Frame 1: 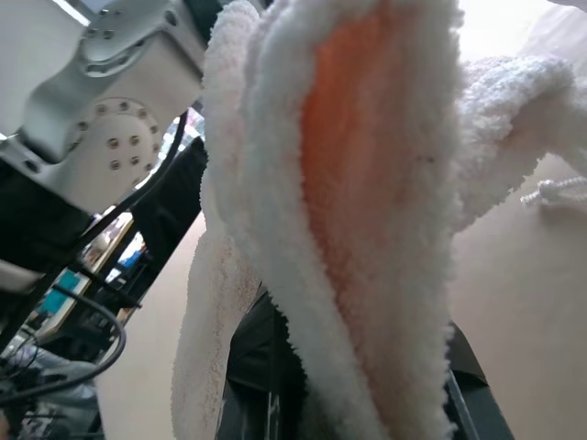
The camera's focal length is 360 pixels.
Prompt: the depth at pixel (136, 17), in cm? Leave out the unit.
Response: 17.1

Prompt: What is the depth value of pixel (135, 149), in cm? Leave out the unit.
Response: 18.4

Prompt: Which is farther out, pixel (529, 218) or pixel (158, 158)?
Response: pixel (158, 158)

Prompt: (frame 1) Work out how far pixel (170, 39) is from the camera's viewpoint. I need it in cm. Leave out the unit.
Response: 17.2

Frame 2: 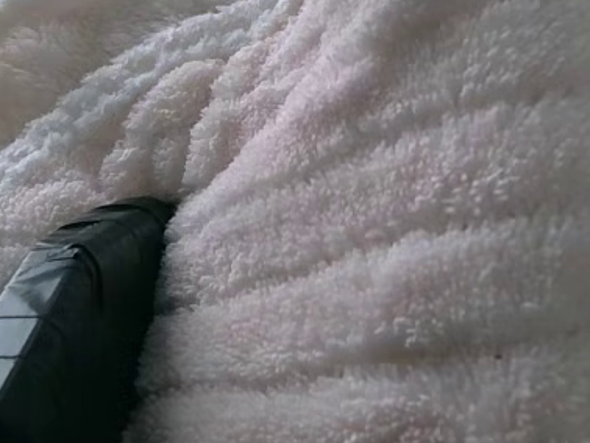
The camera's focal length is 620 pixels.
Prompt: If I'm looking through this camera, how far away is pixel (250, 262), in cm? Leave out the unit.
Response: 7.5

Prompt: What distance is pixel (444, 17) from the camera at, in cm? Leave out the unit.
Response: 6.4

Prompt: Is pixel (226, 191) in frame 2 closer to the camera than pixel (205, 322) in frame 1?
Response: Yes.

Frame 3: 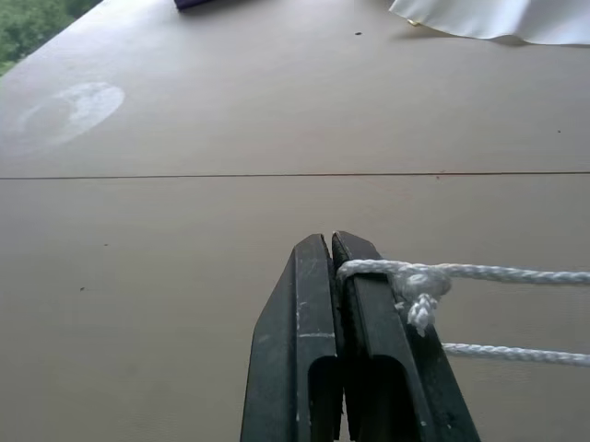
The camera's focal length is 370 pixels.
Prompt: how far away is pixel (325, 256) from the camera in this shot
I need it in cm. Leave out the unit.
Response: 8.1

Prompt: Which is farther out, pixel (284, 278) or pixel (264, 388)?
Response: pixel (284, 278)

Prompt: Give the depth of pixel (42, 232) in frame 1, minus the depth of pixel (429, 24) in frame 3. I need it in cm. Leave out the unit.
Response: -10.1

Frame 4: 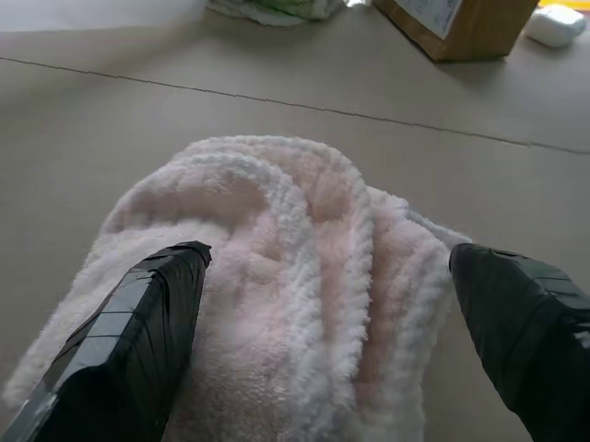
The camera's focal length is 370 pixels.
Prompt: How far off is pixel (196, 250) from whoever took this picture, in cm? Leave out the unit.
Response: 8.7

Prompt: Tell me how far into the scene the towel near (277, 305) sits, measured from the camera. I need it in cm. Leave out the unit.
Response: 8.9

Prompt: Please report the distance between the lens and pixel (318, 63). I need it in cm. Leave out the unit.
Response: 27.5

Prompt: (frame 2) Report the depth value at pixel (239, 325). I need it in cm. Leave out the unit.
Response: 7.4

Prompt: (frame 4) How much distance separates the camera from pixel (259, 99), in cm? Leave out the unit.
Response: 23.2

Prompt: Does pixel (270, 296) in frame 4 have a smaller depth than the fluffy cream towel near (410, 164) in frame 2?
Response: No.

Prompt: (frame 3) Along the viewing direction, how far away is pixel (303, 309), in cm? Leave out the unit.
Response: 6.6

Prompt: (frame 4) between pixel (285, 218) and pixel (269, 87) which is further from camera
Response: pixel (269, 87)

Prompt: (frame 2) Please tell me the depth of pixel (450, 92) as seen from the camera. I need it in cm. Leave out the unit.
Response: 6.3

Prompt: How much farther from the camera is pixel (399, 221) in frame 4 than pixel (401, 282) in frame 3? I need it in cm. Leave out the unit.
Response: 3.8

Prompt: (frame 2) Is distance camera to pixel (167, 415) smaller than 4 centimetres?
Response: No.

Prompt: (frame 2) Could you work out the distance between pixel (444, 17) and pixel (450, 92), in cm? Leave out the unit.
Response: 0.9

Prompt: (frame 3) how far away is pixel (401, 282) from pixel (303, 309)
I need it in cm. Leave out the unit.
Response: 1.9

